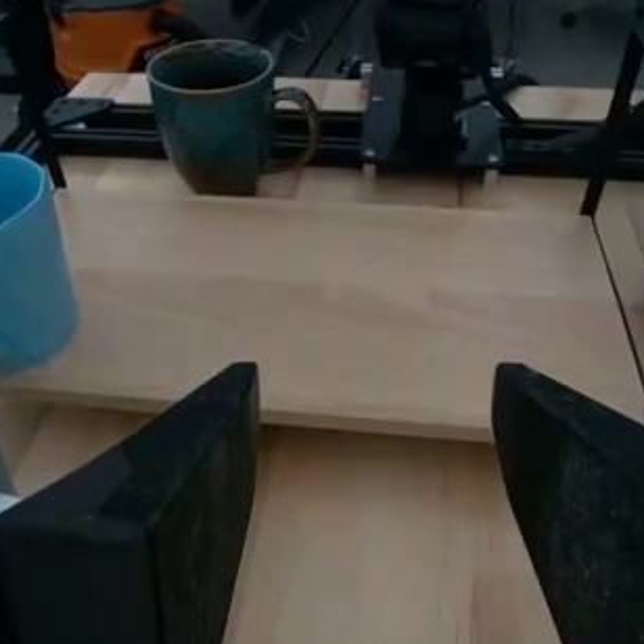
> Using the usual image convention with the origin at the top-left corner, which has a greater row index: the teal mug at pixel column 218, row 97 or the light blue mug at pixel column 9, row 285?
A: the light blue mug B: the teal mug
A: the light blue mug
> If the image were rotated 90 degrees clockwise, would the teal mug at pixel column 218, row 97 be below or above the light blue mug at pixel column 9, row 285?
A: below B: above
A: below
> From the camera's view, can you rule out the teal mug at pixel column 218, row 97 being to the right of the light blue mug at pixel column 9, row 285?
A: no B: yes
A: no
